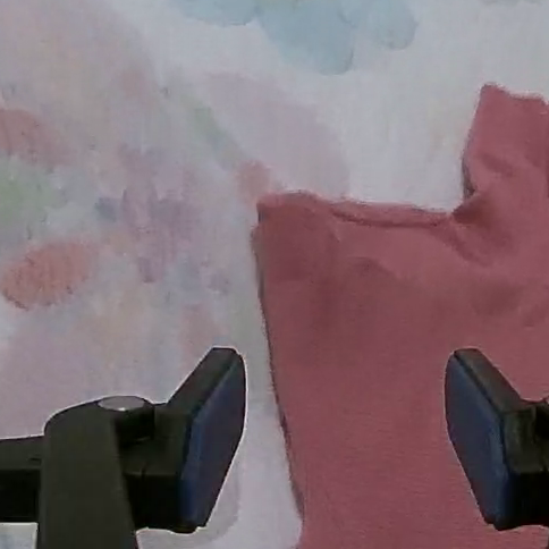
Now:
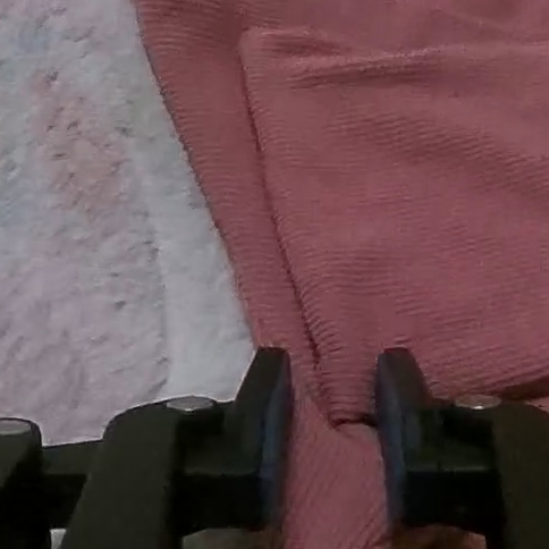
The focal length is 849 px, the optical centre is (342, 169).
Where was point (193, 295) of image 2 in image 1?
[267, 477]
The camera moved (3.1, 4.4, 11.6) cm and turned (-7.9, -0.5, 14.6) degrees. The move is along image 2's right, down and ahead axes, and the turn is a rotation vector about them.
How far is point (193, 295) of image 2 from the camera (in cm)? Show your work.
Match in image 1: (267, 477)
Lens distortion: too large to triangulate
Depth ≈ 17.4 cm
